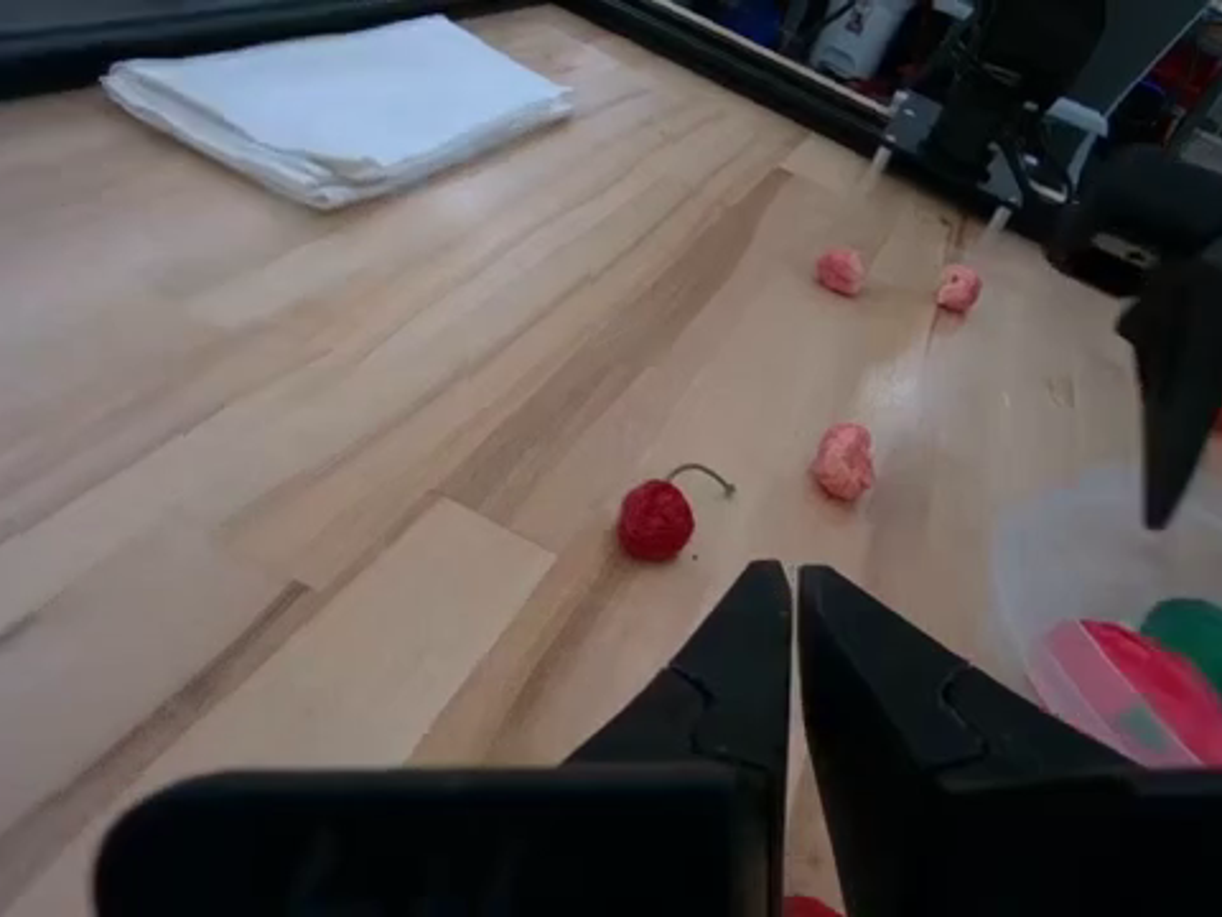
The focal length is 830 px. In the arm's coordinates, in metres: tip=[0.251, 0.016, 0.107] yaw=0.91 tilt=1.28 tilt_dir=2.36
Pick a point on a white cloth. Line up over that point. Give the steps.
White cloth: pixel (337, 115)
Going straight down, the gripper lands: below the image
Gap right in the image ≈ -0.172 m
Gap up in the image ≈ 0.343 m
Image right, in the arm's axes = (cos(yaw), sin(yaw)) = (cos(0.91), sin(0.91)) = (0.614, 0.790)
Image up, in the arm's axes = (-sin(yaw), cos(yaw)) = (-0.790, 0.614)
Move = gap right * image right + gap up * image up = -0.172 * (0.614, 0.790) + 0.343 * (-0.790, 0.614) = (-0.377, 0.075) m
Goal = tip + move = (0.251, 0.016) + (-0.377, 0.075) = (-0.126, 0.091) m
Distance to move = sqrt((-0.377)^2 + 0.075^2) = 0.384 m
Lined up before the move (within 0.02 m)? 0.384 >= 0.02, so no
